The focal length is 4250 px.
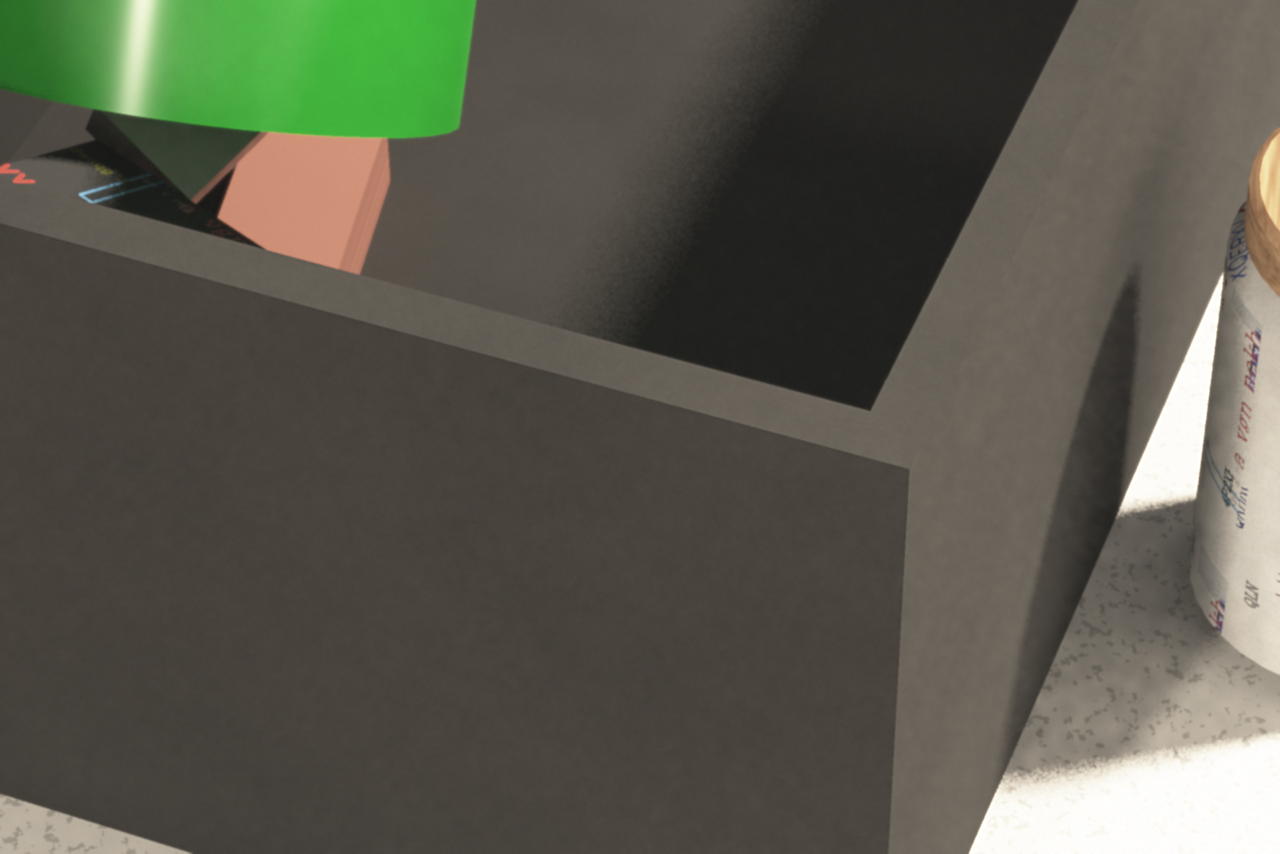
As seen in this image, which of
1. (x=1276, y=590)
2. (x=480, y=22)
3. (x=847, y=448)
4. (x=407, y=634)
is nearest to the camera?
(x=847, y=448)

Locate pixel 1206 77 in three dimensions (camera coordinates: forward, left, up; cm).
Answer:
(92.3, -12.3, 7.6)

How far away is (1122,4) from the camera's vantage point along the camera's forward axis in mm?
823

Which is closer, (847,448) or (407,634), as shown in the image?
(847,448)

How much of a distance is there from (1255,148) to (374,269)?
0.698ft

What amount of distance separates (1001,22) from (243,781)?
12.83 inches

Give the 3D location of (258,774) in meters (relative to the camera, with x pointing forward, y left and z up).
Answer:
(0.865, 0.078, -0.071)

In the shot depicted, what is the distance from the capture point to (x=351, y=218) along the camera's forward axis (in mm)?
1003

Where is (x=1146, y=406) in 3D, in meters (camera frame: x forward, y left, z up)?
(0.961, -0.115, 0.005)

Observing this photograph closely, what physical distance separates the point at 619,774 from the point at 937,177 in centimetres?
26.5

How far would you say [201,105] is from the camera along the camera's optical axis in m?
0.862

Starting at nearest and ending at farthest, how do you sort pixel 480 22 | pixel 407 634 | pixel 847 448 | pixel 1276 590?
pixel 847 448 < pixel 407 634 < pixel 1276 590 < pixel 480 22

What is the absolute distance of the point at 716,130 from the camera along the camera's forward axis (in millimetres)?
1053

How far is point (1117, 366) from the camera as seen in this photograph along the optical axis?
91.0 cm

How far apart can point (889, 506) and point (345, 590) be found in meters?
0.125

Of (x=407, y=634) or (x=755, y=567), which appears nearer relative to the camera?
(x=755, y=567)

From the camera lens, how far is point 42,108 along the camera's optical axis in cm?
105.7

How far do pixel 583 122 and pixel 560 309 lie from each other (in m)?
0.068

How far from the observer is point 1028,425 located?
829mm

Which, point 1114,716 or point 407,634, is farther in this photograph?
point 1114,716

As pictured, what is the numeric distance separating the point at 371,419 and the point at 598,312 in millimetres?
233

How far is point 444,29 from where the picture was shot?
0.892 m

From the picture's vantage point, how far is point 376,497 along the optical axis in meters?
0.792
